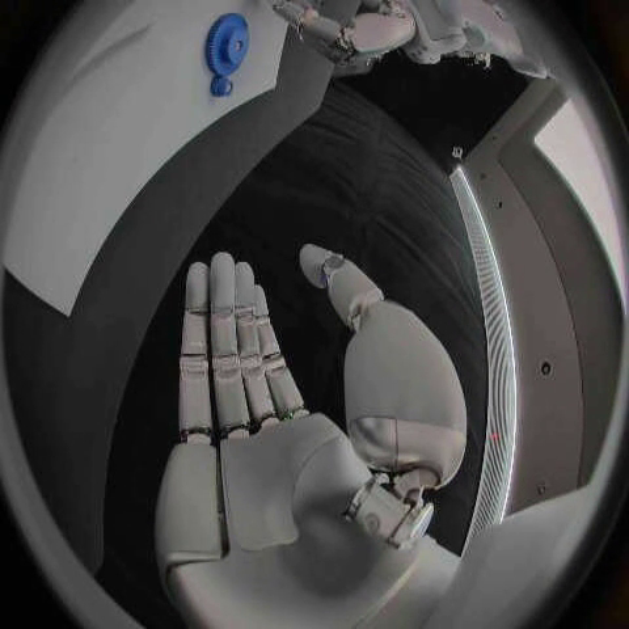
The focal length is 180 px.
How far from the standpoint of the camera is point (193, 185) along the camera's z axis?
177mm

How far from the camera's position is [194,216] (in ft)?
0.70

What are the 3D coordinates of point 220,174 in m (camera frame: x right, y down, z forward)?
(-0.140, -0.175, 0.225)

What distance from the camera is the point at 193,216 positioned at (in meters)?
0.21

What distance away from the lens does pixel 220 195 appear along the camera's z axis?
26.0cm

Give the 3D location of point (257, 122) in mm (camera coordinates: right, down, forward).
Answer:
(-93, -273, 236)

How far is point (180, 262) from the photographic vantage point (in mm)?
226

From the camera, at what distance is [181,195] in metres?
0.17

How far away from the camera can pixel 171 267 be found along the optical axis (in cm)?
20.6

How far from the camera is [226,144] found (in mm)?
196

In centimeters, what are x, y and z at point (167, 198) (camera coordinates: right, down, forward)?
(-16.0, -10.3, 14.3)

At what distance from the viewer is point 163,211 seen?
14.6 centimetres
